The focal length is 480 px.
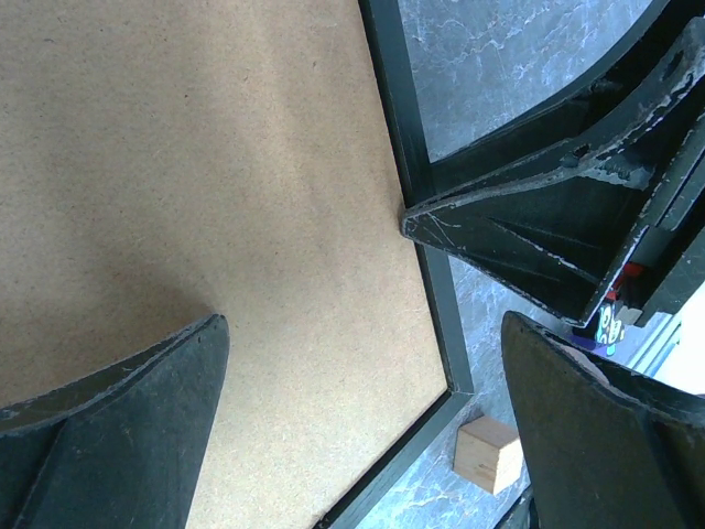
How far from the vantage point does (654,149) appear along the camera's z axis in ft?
0.404

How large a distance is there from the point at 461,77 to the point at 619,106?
0.374 feet

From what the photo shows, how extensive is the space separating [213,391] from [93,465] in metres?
0.059

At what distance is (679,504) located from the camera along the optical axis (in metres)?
0.062

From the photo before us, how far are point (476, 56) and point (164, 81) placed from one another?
161 mm

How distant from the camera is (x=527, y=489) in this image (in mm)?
366

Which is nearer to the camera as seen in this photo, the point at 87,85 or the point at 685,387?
the point at 87,85

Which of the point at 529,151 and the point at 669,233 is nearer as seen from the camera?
the point at 669,233

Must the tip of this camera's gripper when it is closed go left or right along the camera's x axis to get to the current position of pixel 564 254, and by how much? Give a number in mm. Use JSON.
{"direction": "right", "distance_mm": 72}

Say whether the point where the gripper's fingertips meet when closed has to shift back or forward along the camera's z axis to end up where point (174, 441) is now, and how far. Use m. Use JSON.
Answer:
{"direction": "back", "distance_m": 0.040}

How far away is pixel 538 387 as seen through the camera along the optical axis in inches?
4.50

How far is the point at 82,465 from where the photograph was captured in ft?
0.246

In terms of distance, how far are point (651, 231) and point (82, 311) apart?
0.547 ft

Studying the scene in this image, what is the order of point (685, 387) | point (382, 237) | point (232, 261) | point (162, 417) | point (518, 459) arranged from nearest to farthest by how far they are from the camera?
point (162, 417)
point (232, 261)
point (382, 237)
point (518, 459)
point (685, 387)

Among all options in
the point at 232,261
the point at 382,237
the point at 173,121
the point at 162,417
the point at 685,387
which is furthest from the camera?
the point at 685,387

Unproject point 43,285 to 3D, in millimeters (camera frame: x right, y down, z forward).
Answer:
(-77, 5, 120)

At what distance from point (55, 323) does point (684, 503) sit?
0.136 meters

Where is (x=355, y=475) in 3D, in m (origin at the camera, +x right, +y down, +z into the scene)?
(0.001, 0.097, 0.219)

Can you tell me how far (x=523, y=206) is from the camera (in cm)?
16.5

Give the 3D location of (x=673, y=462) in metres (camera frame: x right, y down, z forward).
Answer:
(0.044, 0.027, 0.063)

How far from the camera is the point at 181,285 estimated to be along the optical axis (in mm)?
144

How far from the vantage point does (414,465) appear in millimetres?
259

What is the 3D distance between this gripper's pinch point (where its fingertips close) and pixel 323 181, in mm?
57

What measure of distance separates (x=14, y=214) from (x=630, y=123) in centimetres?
15.4

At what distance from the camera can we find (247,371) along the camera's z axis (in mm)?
167

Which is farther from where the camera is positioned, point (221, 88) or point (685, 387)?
point (685, 387)

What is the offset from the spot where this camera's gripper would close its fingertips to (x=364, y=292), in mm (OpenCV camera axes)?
(2, -7, 50)
